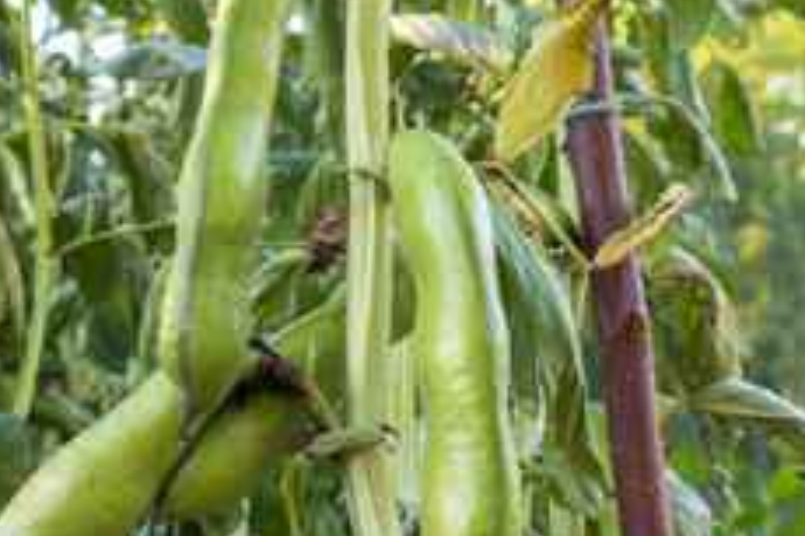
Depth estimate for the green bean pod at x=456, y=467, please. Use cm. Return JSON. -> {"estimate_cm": 43.3}
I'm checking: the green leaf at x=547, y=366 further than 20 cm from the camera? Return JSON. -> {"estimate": true}
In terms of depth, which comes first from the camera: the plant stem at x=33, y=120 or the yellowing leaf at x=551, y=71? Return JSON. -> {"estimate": "yellowing leaf"}
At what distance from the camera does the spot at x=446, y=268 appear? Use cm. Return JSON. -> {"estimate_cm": 43.8}
